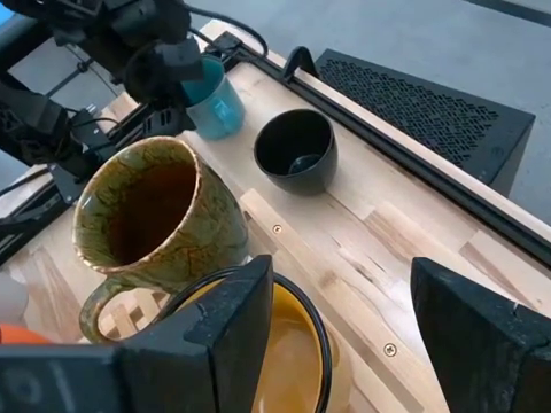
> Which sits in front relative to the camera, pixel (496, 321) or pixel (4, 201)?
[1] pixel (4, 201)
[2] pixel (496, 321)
2
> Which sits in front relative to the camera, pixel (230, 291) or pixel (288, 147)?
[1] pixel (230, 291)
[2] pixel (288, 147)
1
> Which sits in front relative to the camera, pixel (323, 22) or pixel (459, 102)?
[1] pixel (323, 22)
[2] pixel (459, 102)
2
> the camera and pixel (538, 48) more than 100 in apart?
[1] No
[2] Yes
1
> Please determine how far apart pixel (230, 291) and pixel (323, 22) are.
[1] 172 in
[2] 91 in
2
